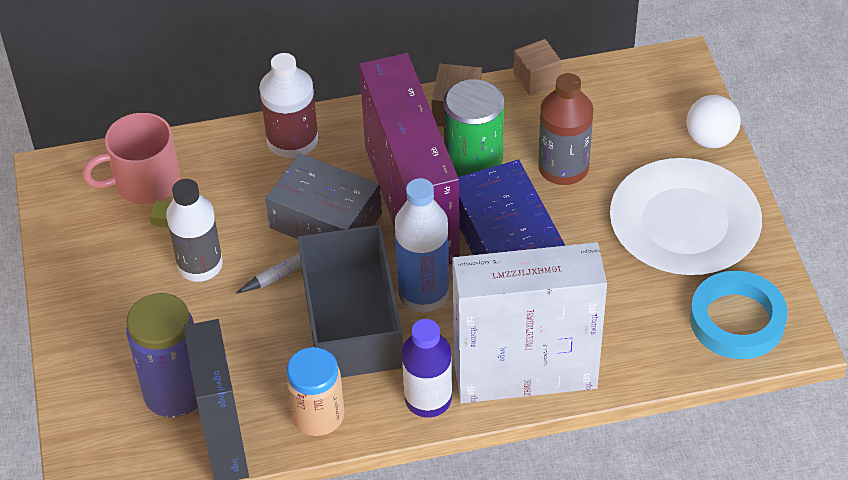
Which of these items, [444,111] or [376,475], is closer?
[444,111]

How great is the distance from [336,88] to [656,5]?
37.14 inches

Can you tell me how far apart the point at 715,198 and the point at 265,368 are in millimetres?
592

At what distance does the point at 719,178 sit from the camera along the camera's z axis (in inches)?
86.98

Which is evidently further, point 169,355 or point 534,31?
point 534,31

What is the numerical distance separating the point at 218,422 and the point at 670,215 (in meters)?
0.641

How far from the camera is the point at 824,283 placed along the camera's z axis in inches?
118.67

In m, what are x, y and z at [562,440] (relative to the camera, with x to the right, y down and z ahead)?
(0.219, 0.317, 2.833)

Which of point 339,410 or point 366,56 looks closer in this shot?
point 339,410

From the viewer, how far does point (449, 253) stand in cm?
213.3

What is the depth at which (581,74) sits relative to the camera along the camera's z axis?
2.342m

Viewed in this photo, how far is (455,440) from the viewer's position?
6.553ft

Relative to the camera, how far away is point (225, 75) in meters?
2.657

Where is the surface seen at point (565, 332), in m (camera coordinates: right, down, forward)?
(0.153, 0.100, 1.940)

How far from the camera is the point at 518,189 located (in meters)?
2.143

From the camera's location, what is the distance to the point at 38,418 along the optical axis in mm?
2027

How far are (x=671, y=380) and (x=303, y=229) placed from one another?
1.560ft
